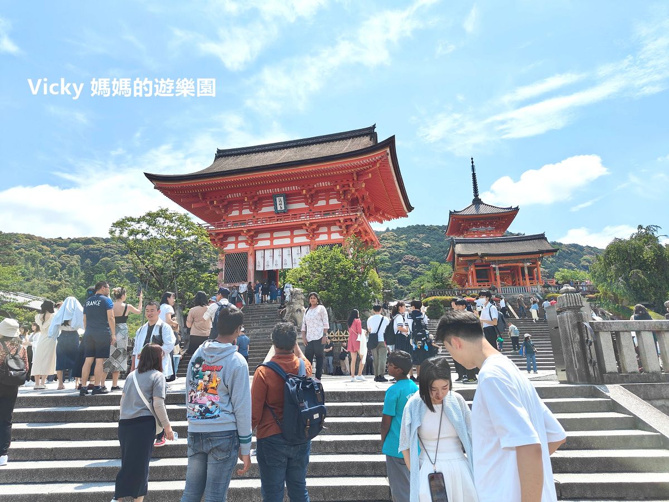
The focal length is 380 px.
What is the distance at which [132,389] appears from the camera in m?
3.55

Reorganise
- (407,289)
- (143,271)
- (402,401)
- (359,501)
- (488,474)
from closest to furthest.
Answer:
1. (488,474)
2. (402,401)
3. (359,501)
4. (143,271)
5. (407,289)

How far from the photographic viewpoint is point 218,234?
22281mm

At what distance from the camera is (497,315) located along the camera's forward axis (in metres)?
7.16

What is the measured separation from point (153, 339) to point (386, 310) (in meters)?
11.7

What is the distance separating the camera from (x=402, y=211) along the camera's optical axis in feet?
87.1

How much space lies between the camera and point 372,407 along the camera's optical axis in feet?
17.3

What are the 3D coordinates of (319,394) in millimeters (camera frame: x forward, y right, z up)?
(3111, -121, -1178)

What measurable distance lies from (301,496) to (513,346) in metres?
12.4

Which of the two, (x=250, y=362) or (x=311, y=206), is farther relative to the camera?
(x=311, y=206)

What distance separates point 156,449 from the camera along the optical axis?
4.61m

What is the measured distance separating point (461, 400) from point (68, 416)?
5544mm

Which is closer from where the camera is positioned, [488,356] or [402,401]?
[488,356]

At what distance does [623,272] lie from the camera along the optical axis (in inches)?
867

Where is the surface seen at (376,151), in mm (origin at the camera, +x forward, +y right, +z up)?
(19281, 2112, 5061)

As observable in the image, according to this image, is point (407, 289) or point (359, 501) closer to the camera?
point (359, 501)

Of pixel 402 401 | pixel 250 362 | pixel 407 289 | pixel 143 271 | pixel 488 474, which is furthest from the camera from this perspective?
pixel 407 289

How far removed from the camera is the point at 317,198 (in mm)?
22125

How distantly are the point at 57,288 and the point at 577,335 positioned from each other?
194 feet

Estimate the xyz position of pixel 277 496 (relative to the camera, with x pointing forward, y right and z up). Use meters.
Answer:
(2.89, -0.43, -1.87)

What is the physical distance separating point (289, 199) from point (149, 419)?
64.3ft

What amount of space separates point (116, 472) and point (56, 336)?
11.9 ft

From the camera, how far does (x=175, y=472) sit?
434cm
